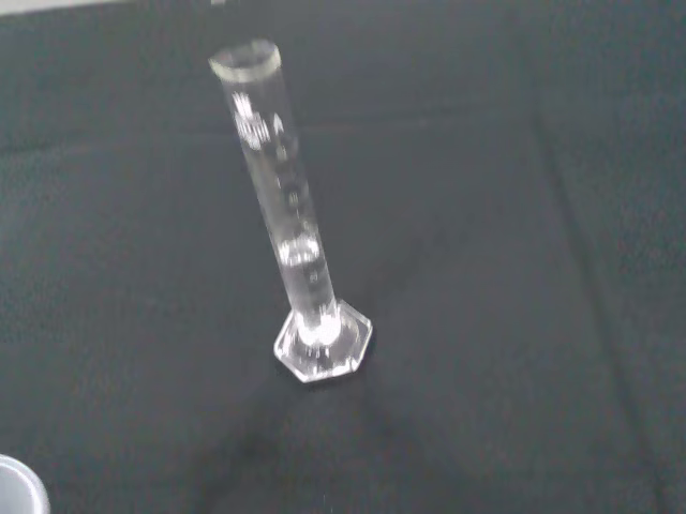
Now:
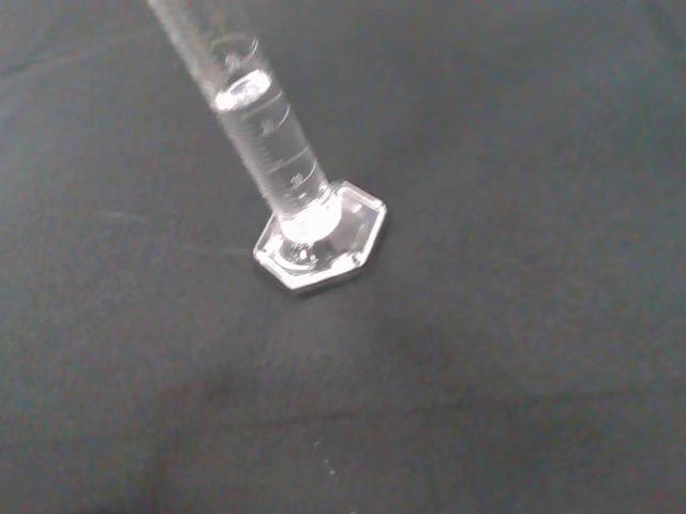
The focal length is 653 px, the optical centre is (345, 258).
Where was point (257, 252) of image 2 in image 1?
[277, 349]
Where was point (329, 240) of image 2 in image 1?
[332, 346]
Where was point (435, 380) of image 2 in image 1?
[407, 460]
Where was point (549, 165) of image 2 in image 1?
[487, 311]
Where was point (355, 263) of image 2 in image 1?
[351, 367]
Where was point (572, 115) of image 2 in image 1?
[504, 275]
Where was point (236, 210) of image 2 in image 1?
[255, 310]
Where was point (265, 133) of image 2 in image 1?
[311, 280]
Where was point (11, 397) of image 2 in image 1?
[73, 444]
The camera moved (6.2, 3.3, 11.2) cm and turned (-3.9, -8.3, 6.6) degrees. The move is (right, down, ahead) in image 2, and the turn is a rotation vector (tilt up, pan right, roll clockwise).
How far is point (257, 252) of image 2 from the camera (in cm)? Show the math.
Match in image 1: (277, 349)
Lens distortion: small
With the camera's turn undone = (277, 349) rotated by (3.9, 8.3, -6.6) degrees = (380, 306)
Parallax in x = 380 − 257 = 123 px
Pixels from centre = 380 − 345 = 35 px
Depth = (focal length × move right − pixels from centre × move ahead) / parallax = (653 × 6.2 − 35 × 11.2) / 123 = (4048.6 − 392) / 123 = 3656.6 / 123 = 29.7 cm
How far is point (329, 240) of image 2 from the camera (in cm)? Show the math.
Match in image 1: (332, 346)
Lens distortion: small
With the camera's turn undone = (332, 346) rotated by (3.9, 8.3, -6.6) degrees = (434, 297)
Parallax in x = 434 − 329 = 105 px
Pixels from centre = 434 − 345 = 89 px
Depth = (focal length × move right − pixels from centre × move ahead) / parallax = (653 × 6.2 − 89 × 11.2) / 105 = (4048.6 − 996.8) / 105 = 3051.8 / 105 = 29.1 cm
